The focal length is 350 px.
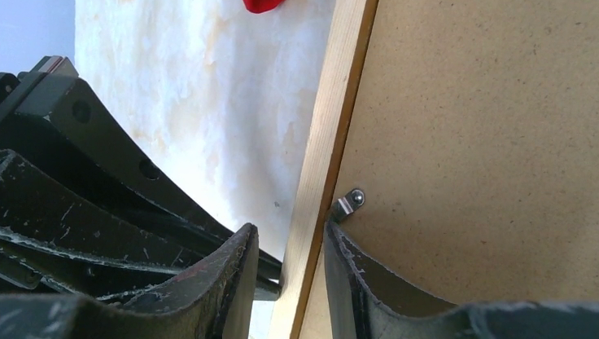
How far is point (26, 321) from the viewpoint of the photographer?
0.031m

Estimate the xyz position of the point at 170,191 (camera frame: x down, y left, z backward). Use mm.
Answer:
(9, 55, -149)

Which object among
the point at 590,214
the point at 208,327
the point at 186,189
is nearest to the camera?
the point at 208,327

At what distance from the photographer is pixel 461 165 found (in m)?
0.114

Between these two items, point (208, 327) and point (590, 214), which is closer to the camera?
point (208, 327)

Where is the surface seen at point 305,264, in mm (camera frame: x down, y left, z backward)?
(43, -3, -158)

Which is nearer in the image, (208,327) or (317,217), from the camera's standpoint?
(208,327)

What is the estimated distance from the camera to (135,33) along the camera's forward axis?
339 millimetres

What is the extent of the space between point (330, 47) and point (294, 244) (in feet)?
0.287

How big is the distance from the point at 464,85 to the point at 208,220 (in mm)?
114

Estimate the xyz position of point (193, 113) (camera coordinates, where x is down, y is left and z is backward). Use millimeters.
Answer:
(-42, 80, -265)

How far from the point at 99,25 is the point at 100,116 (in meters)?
0.367

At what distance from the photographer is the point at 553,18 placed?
0.096m

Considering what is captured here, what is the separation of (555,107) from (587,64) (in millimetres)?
12

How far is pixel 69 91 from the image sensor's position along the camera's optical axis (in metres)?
0.118

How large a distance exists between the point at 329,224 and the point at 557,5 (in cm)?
9.9

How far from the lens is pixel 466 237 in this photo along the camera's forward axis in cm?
11.4

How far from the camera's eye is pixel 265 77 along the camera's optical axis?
8.01 inches

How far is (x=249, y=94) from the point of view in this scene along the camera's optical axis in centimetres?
21.5

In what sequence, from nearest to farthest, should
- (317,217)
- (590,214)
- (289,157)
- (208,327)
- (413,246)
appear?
(208,327), (590,214), (413,246), (317,217), (289,157)

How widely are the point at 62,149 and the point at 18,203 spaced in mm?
26

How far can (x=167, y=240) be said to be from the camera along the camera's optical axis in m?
0.136

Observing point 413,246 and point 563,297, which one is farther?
point 413,246
